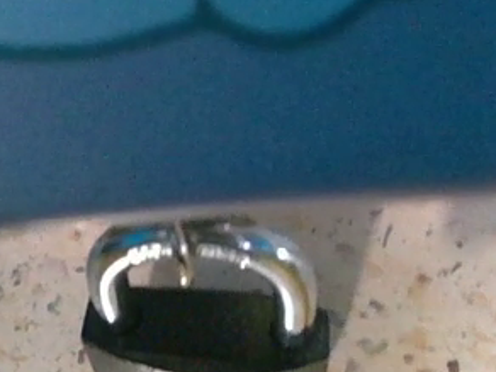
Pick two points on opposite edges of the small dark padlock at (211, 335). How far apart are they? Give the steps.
Real size ≈ 3.1 cm
Endpoints: (82, 335), (328, 335)
Size in pixels = 328 − 82 = 246 px
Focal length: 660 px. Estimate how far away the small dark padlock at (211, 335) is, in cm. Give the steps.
Distance from the camera = focal length × real size ÷ size in pixels = 660 × 3.1 ÷ 246 = 8.3 cm
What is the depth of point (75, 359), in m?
0.113
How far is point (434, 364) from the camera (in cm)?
10.3
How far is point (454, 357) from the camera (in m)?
0.103
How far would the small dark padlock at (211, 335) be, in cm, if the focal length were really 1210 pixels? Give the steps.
Distance from the camera = focal length × real size ÷ size in pixels = 1210 × 3.1 ÷ 246 = 15.2 cm
